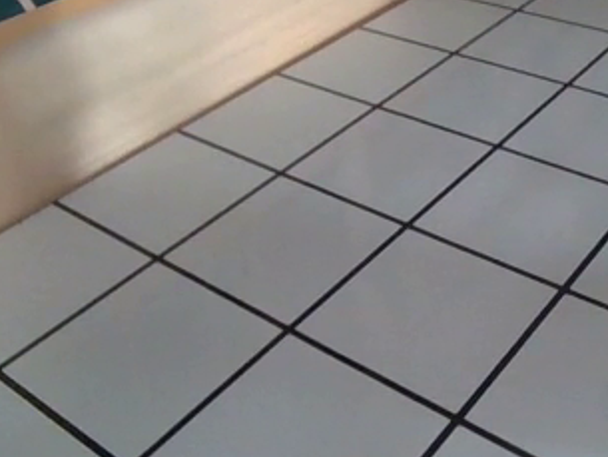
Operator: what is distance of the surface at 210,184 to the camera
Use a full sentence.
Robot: The surface at 210,184 lies at roughly 509 millimeters from the camera.
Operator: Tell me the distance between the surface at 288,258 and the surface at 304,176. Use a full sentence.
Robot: The distance separating the surface at 288,258 and the surface at 304,176 is roughly 79 millimeters.
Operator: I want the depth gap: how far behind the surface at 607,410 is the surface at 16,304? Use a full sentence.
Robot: Subtracting the depth of the surface at 607,410 from that of the surface at 16,304 gives 112 millimeters.
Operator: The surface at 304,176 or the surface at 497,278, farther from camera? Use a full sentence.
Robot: In terms of distance to the camera, between the surface at 304,176 and the surface at 497,278 the larger belongs to the surface at 304,176.
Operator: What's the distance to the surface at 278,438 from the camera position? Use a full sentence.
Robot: In this image, the depth of the surface at 278,438 is roughly 346 millimeters.
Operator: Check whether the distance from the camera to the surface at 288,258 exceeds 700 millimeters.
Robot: No
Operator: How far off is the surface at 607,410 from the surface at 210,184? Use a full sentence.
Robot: The straight-line distance between the surface at 210,184 and the surface at 607,410 is 282 millimeters.
